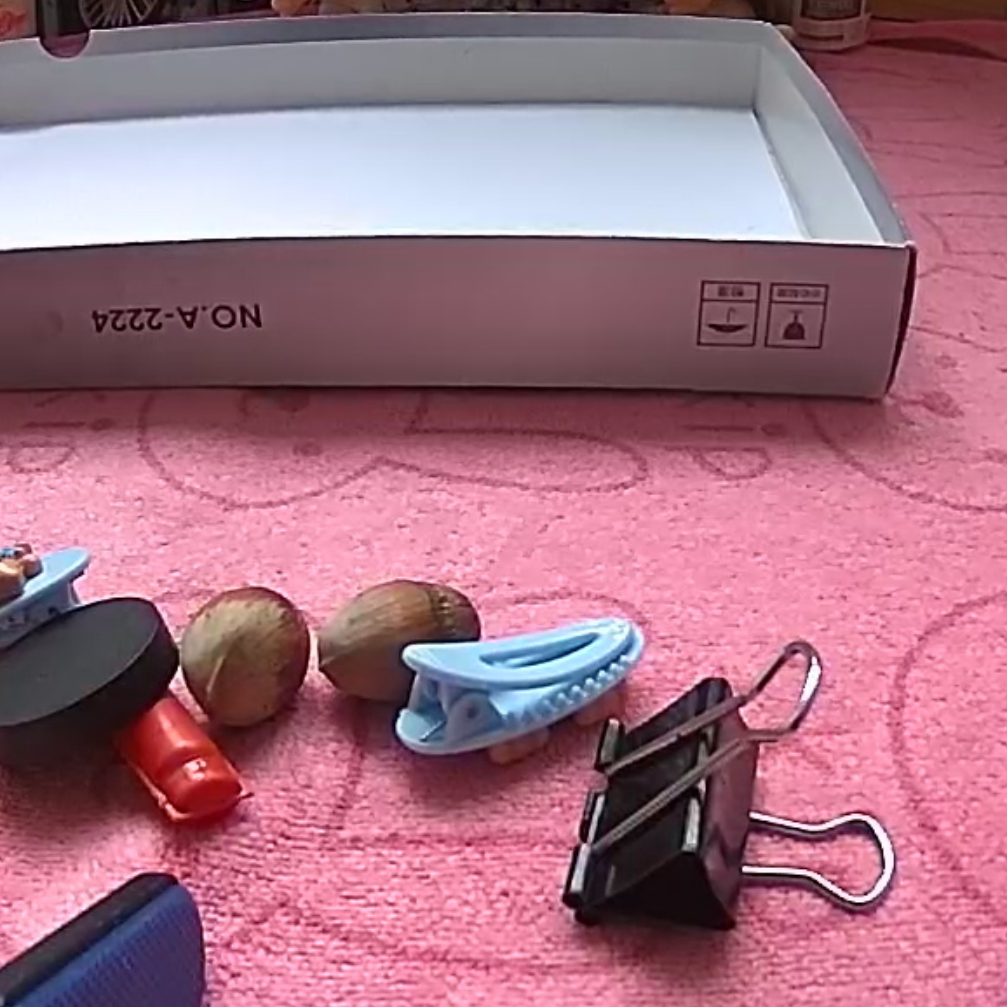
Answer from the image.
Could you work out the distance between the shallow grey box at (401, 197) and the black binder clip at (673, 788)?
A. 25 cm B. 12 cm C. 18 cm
A. 25 cm

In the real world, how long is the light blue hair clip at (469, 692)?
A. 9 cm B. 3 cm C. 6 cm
B. 3 cm

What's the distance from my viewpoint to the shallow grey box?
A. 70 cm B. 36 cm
B. 36 cm

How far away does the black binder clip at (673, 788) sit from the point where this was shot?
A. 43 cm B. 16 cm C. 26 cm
B. 16 cm

